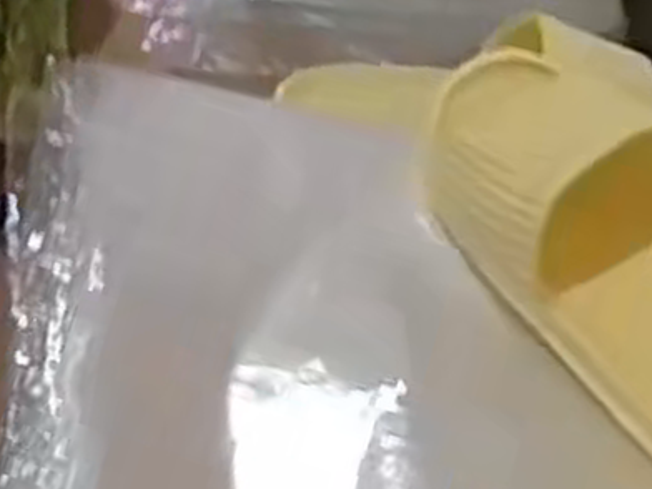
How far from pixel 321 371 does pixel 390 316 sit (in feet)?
0.134

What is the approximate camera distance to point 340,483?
538 millimetres

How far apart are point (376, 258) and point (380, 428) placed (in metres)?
0.082

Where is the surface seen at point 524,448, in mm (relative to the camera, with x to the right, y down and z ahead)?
(80, 82, 551)

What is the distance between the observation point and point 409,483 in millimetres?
537

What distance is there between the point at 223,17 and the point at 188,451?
34.8 centimetres

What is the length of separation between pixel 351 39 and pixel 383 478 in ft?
1.186

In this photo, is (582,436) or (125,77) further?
(125,77)

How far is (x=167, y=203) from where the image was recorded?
23.26 inches

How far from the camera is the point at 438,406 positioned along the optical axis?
0.558m

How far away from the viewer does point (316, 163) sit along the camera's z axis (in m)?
0.624

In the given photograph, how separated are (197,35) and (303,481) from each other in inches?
13.35

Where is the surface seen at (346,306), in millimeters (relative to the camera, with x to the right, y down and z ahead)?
(9, 27, 582)

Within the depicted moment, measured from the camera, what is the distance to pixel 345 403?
55.7 centimetres

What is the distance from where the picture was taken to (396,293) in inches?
23.15

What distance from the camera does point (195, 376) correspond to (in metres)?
0.557

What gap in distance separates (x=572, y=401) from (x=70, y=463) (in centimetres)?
20.8

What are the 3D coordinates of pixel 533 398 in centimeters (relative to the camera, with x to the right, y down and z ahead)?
(8.6, 6.4, 56.6)

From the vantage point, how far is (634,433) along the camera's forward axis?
0.563m
